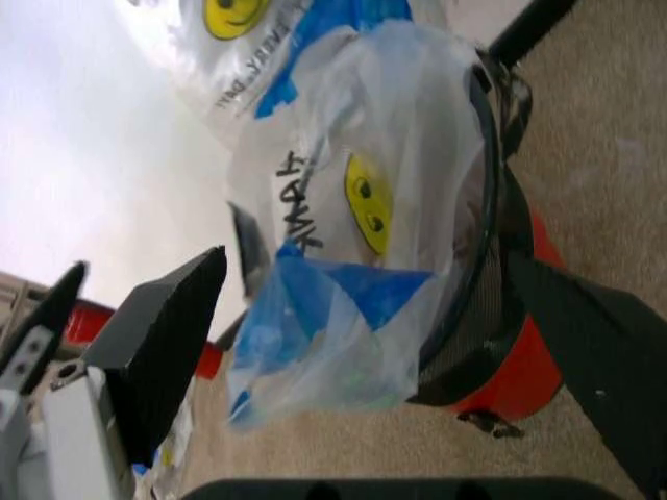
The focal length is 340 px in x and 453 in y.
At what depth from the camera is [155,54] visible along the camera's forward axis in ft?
1.427

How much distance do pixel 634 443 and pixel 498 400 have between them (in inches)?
10.05

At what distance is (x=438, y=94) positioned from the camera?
232 mm

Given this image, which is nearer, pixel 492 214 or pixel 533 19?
pixel 492 214

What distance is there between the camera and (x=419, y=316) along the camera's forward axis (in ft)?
0.642

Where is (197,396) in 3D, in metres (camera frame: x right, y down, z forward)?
(-0.440, 0.360, 1.117)

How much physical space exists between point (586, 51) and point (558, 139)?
9.4cm

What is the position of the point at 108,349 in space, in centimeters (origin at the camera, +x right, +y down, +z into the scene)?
(-4.9, 1.6, 7.4)

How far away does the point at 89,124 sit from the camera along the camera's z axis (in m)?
0.529

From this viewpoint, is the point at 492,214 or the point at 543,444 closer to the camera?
the point at 492,214

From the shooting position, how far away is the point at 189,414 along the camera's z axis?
1.106 m

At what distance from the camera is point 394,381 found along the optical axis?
0.190 m

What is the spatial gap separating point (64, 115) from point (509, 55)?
68.1 cm

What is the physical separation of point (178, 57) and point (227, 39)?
0.070m

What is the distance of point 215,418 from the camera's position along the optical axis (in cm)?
98.1

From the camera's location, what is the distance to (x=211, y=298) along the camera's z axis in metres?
0.110

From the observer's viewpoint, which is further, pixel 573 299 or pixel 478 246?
pixel 478 246

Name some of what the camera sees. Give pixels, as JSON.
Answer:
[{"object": "bag", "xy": [354, 240]}]
